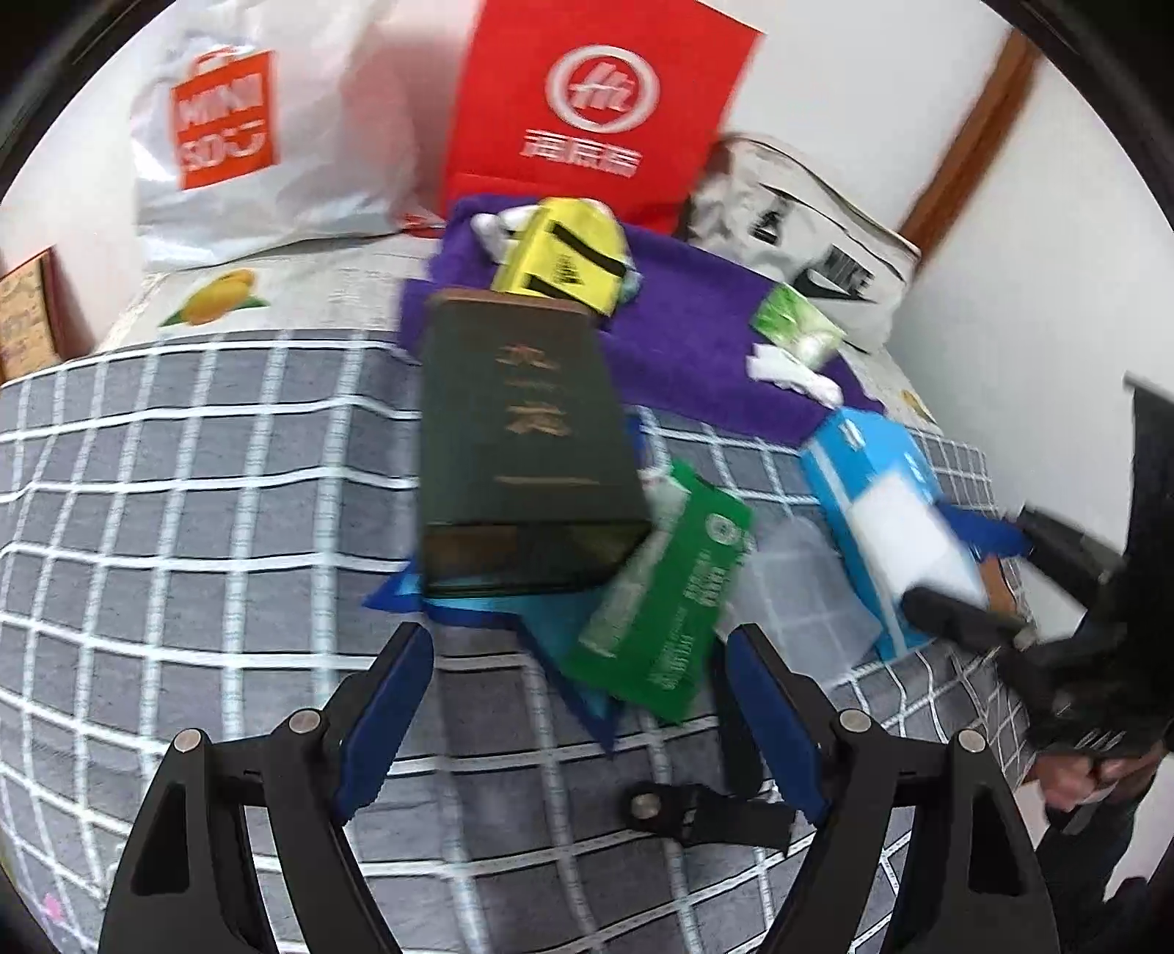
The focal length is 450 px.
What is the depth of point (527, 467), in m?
0.139
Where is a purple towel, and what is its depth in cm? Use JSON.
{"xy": [662, 329], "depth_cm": 31.5}
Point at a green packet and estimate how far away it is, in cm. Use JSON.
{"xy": [646, 643], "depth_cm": 17.9}
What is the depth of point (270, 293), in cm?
22.9
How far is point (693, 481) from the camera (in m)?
0.230
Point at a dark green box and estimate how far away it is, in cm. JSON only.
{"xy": [532, 494], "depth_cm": 13.5}
